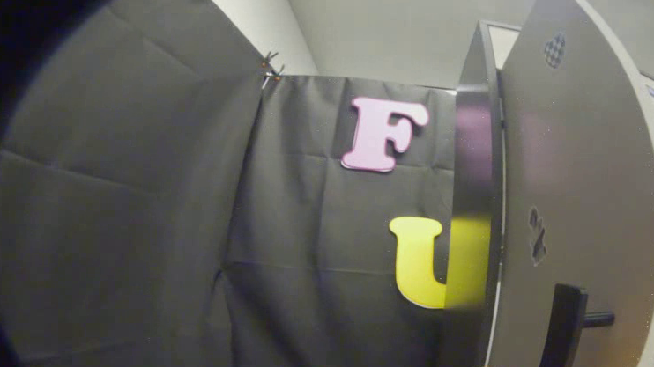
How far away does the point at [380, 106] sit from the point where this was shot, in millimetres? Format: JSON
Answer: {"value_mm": 987}
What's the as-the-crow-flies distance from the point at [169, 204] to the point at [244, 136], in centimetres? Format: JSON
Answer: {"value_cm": 40.3}
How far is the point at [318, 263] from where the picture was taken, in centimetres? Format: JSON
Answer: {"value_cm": 78.8}
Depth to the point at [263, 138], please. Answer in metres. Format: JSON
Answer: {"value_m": 0.951}
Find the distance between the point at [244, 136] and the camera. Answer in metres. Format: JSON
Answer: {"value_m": 0.940}
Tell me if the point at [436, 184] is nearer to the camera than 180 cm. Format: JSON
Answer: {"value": true}
